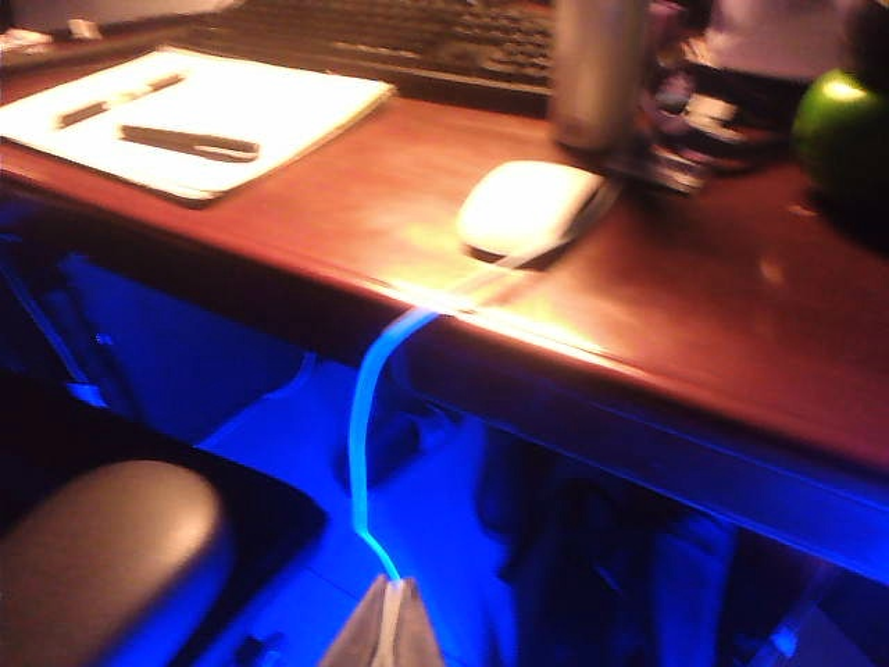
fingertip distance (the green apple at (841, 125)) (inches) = 14.6
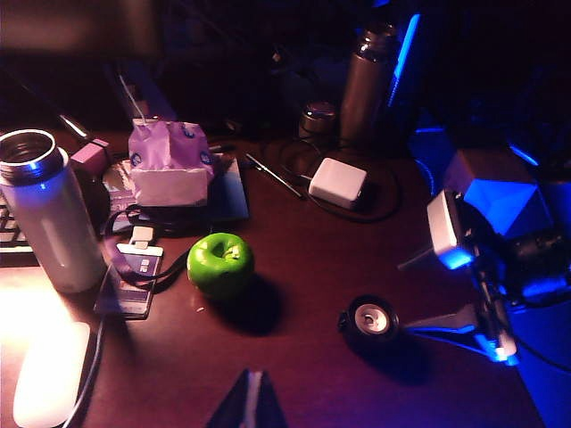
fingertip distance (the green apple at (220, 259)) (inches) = 15.3
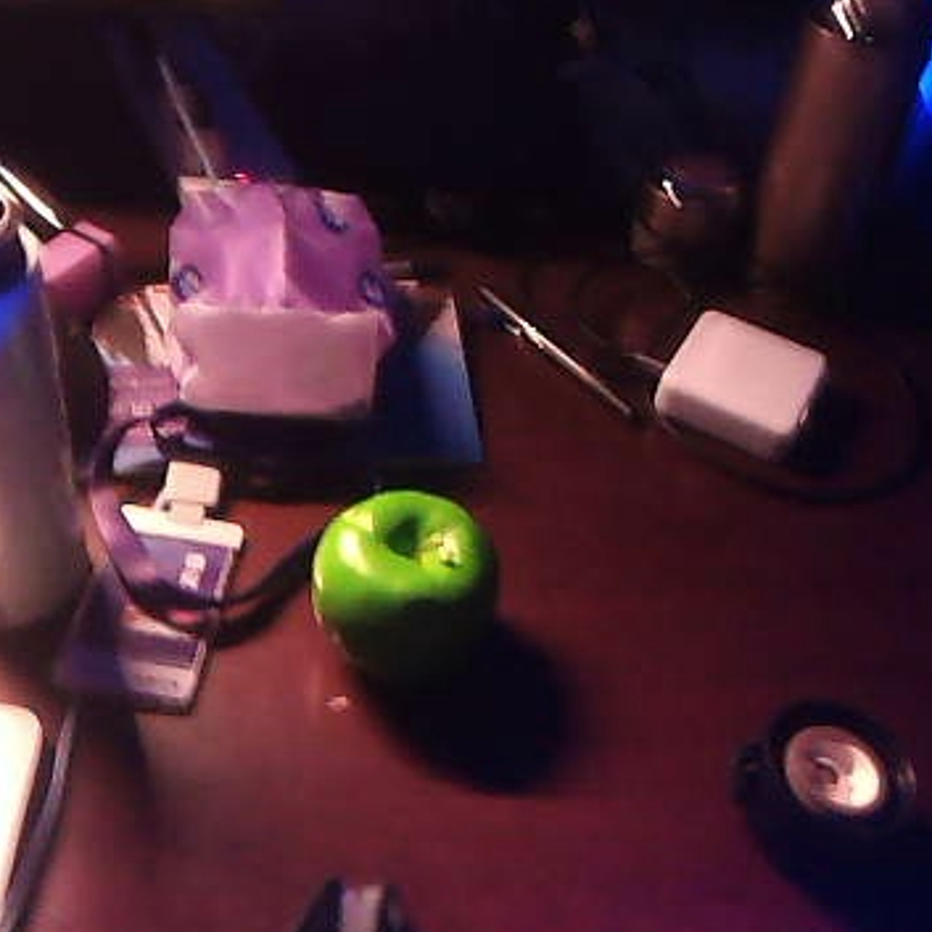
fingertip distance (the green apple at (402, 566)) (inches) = 15.8
